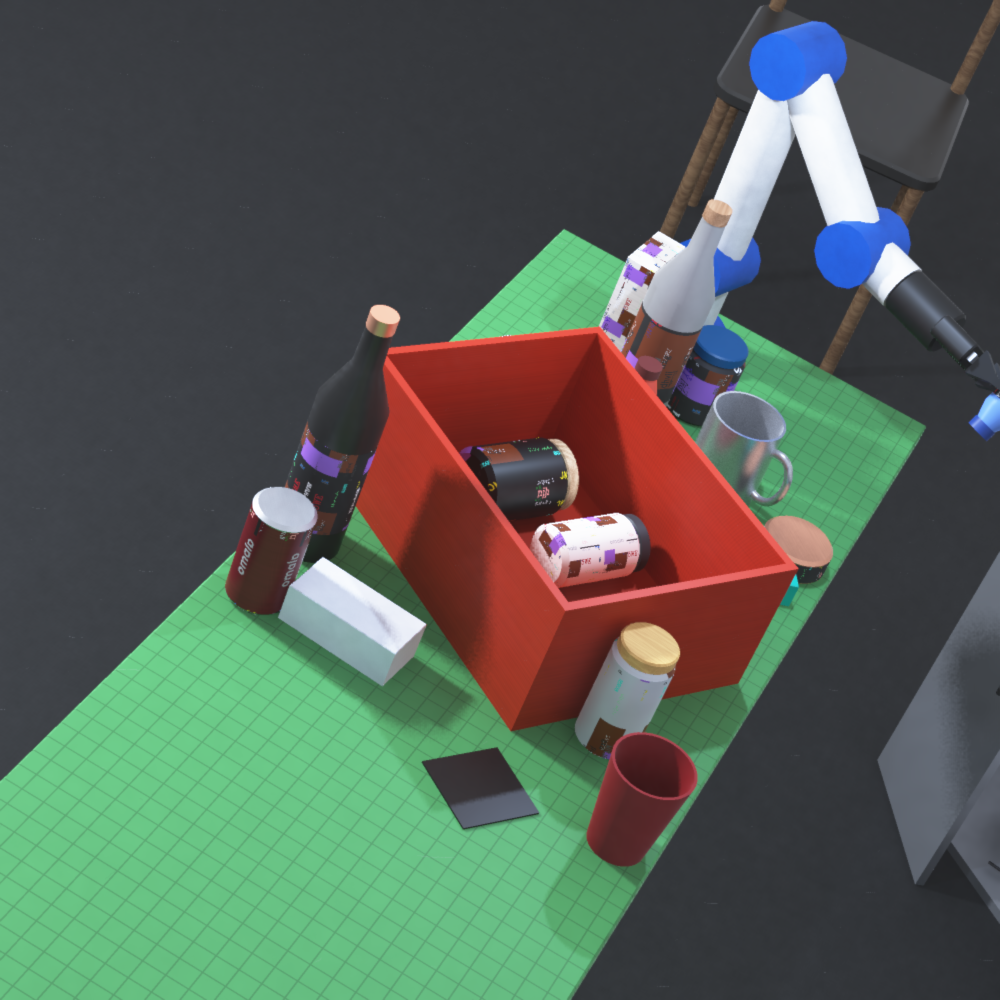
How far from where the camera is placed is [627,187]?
5.057 metres

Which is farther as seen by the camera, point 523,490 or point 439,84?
point 439,84

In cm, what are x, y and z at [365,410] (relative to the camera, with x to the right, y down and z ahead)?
(-13.4, -8.9, 250.7)

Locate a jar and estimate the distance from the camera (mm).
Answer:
[627, 687], 2470 mm

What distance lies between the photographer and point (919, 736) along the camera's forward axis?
150.50 inches

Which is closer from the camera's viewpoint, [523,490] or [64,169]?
[523,490]

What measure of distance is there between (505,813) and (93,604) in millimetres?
1376

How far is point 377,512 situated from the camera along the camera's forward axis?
268.1cm

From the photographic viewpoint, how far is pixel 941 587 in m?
4.356

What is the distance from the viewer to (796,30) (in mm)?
2896

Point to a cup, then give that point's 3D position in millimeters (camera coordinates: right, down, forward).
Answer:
(639, 796), at (131, 278, 2353)

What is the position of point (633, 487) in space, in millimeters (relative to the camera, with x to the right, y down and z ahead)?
(148, -14, 2786)

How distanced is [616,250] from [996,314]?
0.843 meters

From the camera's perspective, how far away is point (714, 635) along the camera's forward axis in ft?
8.522

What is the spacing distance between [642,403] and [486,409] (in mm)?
177

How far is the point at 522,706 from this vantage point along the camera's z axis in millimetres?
2502

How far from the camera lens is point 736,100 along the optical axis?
4502mm

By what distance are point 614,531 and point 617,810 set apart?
41.8cm

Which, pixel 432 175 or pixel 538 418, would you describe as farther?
pixel 432 175
